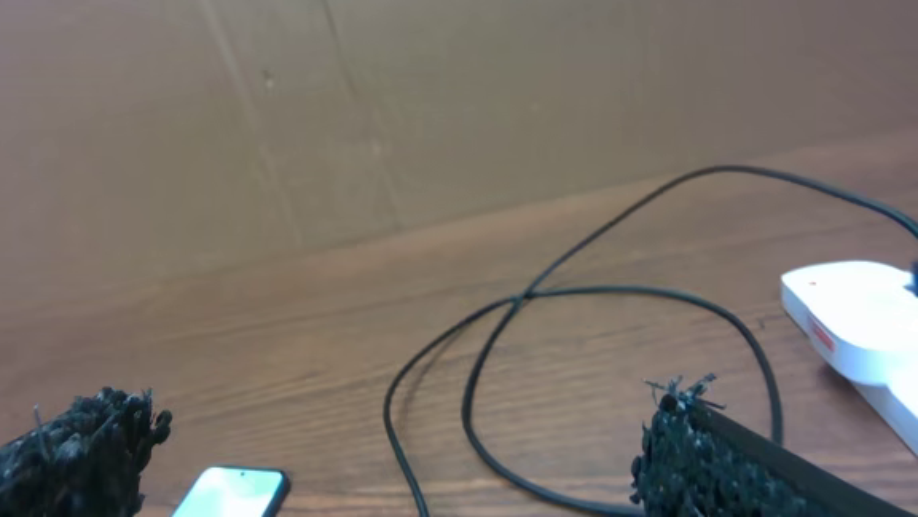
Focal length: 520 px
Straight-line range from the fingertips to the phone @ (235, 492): 30.9 cm.
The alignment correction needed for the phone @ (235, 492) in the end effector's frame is 11.4 cm left and 23.3 cm down.
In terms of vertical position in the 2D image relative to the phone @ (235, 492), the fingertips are further up.
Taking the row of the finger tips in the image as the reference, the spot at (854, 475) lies below it.
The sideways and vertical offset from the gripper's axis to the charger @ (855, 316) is 22.5 cm right and 7.6 cm down.
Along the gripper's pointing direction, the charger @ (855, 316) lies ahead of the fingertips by 14.5 cm.
